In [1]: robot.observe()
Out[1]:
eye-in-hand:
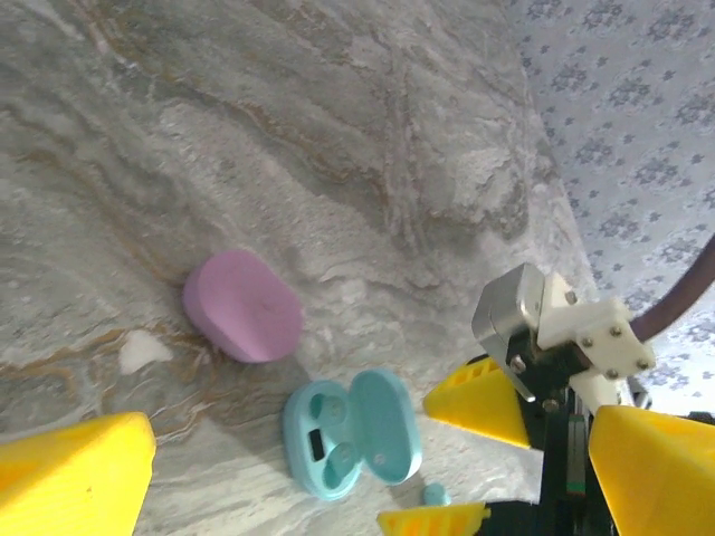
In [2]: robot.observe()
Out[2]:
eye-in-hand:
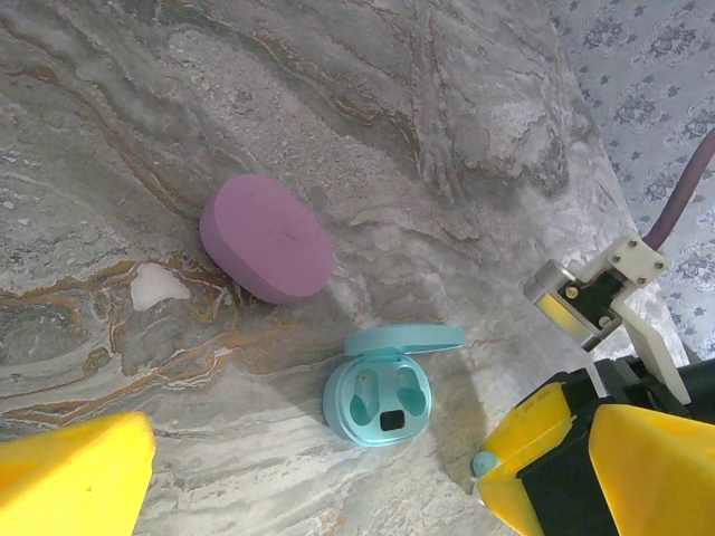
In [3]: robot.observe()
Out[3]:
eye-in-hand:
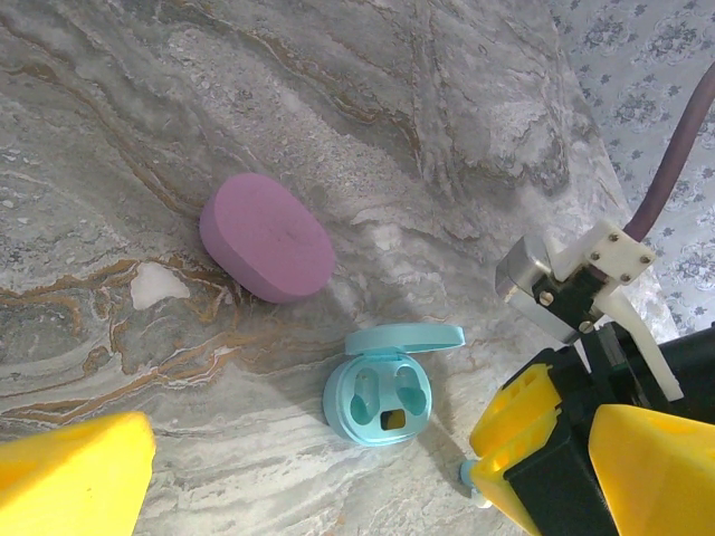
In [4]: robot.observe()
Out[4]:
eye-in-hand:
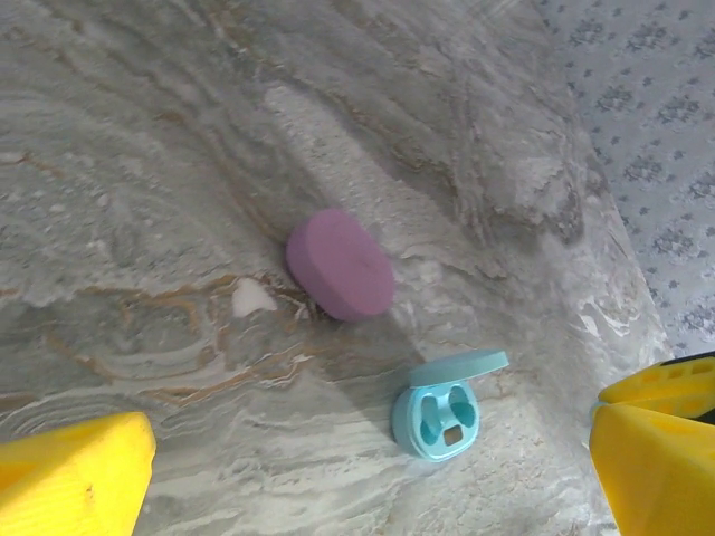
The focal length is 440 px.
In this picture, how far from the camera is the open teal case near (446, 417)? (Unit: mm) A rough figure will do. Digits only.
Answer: 236
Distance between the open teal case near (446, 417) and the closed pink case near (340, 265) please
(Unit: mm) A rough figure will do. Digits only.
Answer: 103
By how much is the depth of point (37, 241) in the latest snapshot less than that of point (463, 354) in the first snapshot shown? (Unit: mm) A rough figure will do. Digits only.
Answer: 201
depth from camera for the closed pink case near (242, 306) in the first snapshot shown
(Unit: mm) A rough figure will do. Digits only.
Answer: 200
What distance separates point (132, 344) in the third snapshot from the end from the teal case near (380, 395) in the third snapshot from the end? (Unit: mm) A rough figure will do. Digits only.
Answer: 107
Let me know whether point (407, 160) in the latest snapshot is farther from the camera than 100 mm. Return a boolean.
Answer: true
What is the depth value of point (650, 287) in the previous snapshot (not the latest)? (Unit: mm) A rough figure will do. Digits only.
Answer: 530
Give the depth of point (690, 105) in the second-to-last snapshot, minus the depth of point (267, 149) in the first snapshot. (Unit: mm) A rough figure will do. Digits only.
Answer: -113
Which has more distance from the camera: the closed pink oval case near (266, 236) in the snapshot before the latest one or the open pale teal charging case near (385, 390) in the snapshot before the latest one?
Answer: open pale teal charging case
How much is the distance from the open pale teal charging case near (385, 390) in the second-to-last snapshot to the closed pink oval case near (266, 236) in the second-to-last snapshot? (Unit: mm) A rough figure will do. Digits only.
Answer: 90
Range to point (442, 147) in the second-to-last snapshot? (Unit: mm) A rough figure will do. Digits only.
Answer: 324
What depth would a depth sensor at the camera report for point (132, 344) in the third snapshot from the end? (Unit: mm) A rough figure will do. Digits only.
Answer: 160
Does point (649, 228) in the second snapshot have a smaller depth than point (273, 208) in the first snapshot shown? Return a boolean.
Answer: false
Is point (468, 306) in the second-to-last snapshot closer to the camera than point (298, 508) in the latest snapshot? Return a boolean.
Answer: false
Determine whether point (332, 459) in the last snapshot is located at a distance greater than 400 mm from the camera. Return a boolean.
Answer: false
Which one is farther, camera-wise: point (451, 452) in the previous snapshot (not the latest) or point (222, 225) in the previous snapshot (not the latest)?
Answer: point (451, 452) in the previous snapshot (not the latest)
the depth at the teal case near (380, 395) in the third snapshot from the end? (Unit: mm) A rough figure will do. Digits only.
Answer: 203
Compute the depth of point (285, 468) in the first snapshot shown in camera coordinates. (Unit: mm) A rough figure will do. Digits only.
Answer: 225
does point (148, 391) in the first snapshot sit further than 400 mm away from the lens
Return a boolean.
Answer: false
